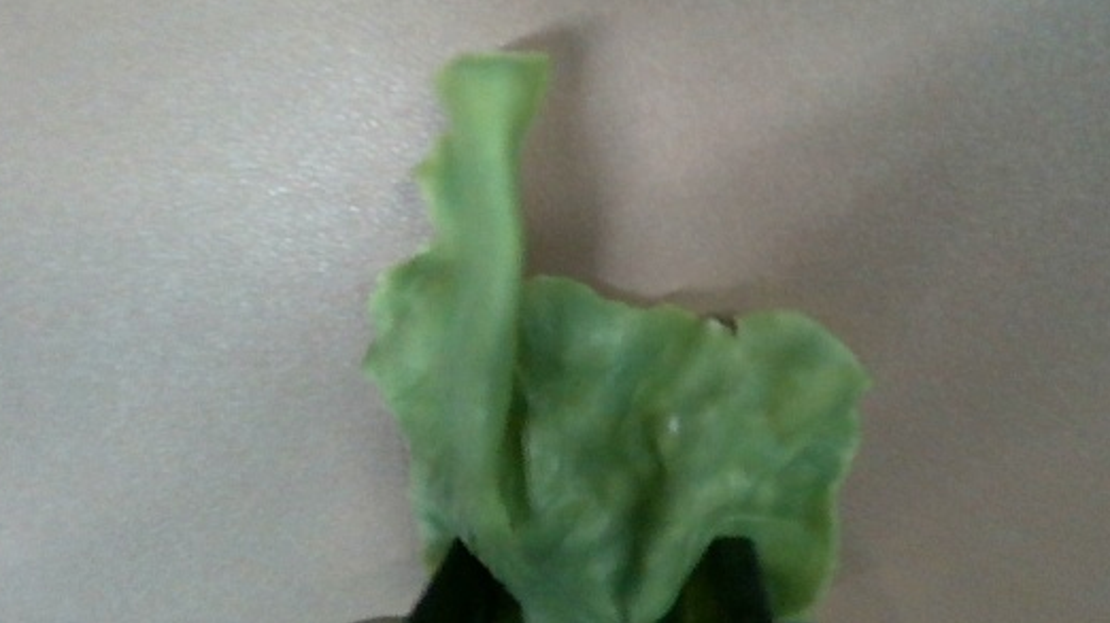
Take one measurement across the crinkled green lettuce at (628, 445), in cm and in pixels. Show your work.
Actual span ≈ 7.5 cm
Endpoints: (385, 399), (836, 485)
Span in the image = √((836 − 385)² + (485 − 399)²) = 459 px
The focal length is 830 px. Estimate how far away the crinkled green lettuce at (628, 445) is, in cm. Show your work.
Depth = focal length × actual span ÷ span in the image = 830 × 7.5 ÷ 459 = 13.6 cm
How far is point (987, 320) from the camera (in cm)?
14.1
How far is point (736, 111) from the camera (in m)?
0.131
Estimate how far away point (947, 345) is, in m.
0.142
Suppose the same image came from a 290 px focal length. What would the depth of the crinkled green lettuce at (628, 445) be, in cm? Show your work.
Depth = focal length × actual span ÷ span in the image = 290 × 7.5 ÷ 459 = 4.7 cm
